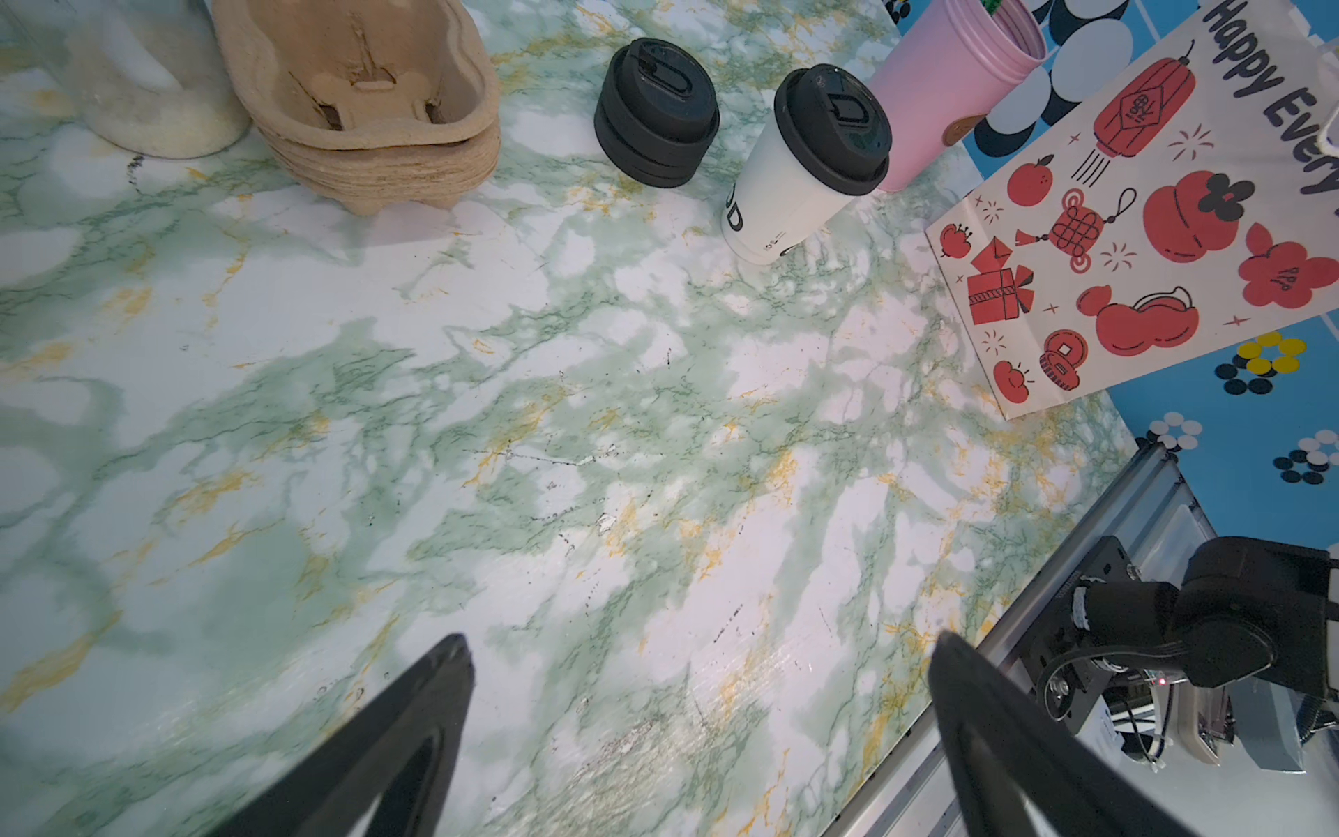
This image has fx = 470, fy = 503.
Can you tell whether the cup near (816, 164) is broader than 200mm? no
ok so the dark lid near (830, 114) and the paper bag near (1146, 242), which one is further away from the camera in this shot the paper bag
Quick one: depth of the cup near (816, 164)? 28.9cm
